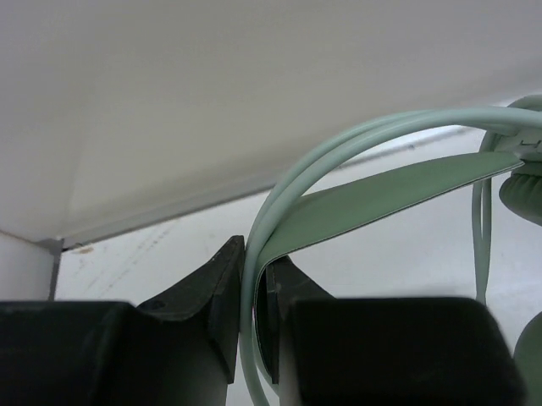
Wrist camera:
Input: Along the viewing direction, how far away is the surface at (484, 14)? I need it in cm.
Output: I'd estimate 33.1 cm.
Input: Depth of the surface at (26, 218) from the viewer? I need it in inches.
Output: Roughly 22.3 in from the viewpoint.
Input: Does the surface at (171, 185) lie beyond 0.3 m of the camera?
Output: yes
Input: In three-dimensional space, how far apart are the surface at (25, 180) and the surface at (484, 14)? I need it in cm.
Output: They're about 60.6 cm apart.
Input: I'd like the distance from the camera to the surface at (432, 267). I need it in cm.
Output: Depth: 38.2 cm.
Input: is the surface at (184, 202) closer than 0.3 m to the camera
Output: no
